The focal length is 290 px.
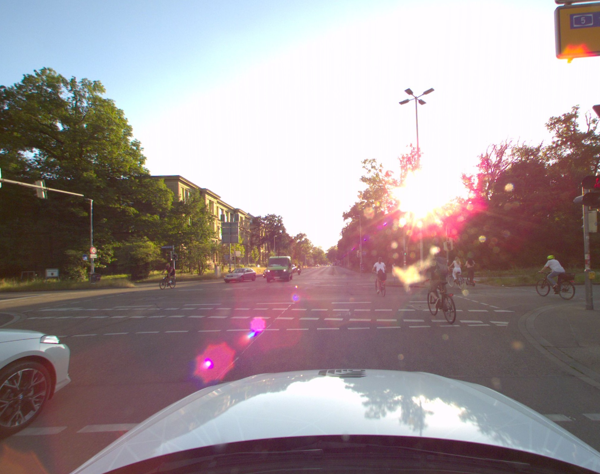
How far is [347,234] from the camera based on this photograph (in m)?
45.7

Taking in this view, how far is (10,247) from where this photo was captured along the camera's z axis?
33.9m

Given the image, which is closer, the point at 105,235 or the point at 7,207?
the point at 7,207

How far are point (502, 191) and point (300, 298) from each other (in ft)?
93.2

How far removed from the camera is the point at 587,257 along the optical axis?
93.3 feet

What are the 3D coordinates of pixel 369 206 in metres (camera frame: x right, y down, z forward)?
(11.09, -4.61, 44.49)

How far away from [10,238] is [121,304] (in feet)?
96.5

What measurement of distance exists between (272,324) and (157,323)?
11.1 ft

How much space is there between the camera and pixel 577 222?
28.0 m

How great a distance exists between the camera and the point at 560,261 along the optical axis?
9859 mm

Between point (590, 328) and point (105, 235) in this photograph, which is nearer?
point (590, 328)

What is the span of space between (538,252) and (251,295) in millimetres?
33676

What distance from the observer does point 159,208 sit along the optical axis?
43.2 meters

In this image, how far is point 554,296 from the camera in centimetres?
1020

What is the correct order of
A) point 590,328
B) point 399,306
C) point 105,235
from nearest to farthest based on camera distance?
point 590,328
point 399,306
point 105,235

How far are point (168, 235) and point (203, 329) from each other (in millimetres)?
37866

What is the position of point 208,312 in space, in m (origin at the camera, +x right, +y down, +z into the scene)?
(-2.97, 2.50, 9.89)

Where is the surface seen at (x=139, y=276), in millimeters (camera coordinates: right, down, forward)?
(-16689, 4245, 32883)

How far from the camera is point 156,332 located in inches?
282

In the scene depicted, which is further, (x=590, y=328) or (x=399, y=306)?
(x=399, y=306)

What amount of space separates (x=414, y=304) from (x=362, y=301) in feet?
6.68

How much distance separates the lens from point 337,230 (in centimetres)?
4749

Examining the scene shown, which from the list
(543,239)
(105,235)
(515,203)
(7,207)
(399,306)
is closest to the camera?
(399,306)
